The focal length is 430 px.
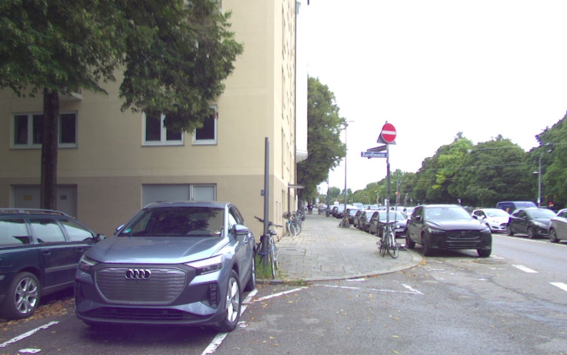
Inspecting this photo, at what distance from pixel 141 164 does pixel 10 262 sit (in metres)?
10.6

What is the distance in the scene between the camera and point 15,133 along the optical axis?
16.2m

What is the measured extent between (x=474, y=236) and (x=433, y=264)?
2.38m

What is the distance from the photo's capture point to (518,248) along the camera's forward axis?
16314mm

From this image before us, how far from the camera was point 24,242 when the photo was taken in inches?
216

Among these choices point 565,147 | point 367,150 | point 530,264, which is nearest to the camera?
point 530,264

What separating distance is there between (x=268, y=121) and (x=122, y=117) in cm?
552

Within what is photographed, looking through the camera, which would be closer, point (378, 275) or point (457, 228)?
point (378, 275)

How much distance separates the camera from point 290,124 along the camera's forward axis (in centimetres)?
2941

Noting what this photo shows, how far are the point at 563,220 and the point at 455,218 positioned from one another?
7.45 meters

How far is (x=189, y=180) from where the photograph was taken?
15327mm

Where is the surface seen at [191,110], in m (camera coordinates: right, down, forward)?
(-2.07, -1.46, 9.50)

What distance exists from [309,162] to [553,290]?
147 feet

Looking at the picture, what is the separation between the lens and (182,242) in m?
4.83

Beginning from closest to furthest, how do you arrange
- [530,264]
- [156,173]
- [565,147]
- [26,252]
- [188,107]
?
[26,252]
[188,107]
[530,264]
[156,173]
[565,147]

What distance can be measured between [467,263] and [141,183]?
431 inches

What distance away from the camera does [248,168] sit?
15.3 metres

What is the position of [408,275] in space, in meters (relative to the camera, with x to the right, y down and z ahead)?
(2.68, 2.08, 9.54)

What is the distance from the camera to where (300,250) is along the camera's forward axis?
43.8 feet

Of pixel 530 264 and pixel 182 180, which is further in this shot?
pixel 182 180

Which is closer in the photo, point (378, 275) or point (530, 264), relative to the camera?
point (378, 275)

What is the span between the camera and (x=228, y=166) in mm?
15273

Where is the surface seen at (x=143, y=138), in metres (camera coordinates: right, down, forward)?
(-5.24, -1.44, 15.62)
